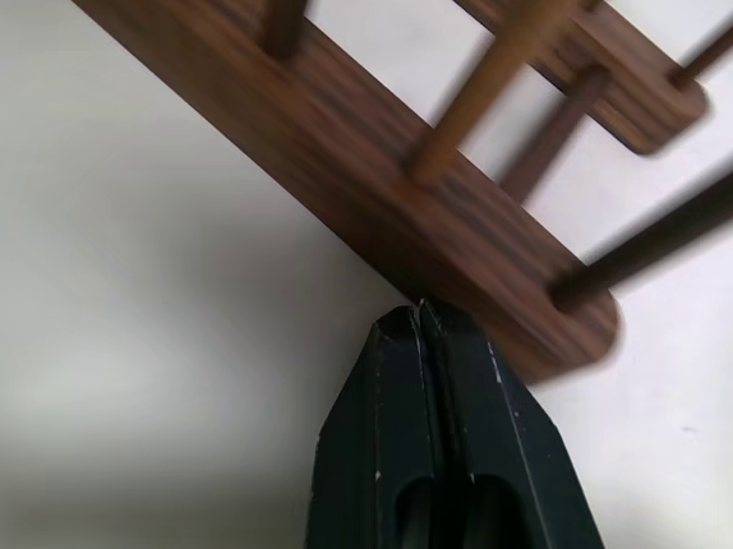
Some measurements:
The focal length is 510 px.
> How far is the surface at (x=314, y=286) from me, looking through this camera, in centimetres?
10.4
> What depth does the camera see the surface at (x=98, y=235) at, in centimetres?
9.5
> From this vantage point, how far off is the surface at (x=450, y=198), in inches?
3.9
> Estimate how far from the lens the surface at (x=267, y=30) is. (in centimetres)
9.7
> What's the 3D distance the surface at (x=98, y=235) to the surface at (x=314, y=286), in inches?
1.7
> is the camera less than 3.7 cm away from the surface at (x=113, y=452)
No.
